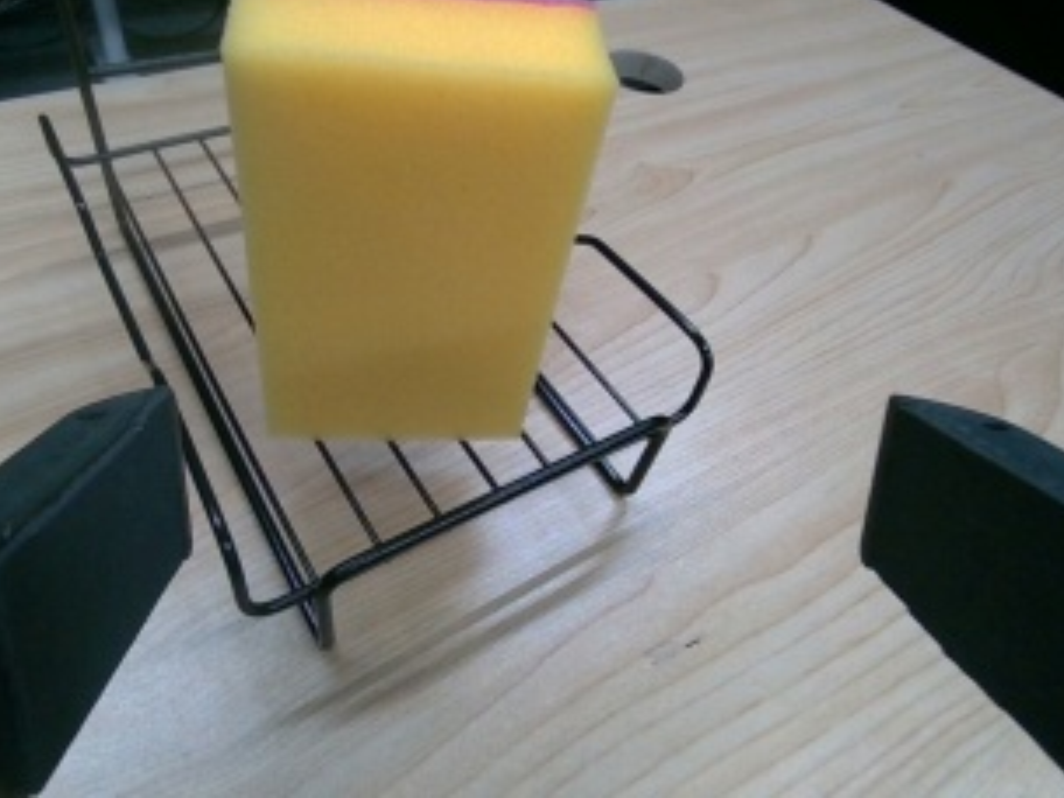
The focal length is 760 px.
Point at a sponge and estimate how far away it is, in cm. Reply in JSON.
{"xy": [418, 92], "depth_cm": 13.1}
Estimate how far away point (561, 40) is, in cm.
13.6
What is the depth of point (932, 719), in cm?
21.3
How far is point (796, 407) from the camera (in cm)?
28.3
